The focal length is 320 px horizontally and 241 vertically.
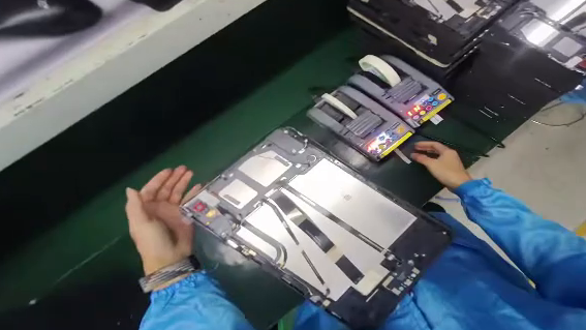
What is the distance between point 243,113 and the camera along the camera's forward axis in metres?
0.72

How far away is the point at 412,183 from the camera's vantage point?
688 mm

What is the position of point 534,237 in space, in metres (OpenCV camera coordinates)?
(0.314, 0.130, 0.383)

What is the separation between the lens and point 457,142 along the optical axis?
2.086 ft

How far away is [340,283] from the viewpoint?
342 mm

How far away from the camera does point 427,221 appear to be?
33.0 centimetres

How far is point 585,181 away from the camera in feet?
3.94

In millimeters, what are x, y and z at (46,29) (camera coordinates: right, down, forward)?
(-212, -161, 329)

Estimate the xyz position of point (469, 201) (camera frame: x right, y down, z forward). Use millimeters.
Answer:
(273, 79, 470)

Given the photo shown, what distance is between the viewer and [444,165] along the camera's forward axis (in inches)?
20.16

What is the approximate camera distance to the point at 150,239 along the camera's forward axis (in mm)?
482

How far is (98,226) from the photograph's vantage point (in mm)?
877

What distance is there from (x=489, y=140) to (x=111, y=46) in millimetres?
669
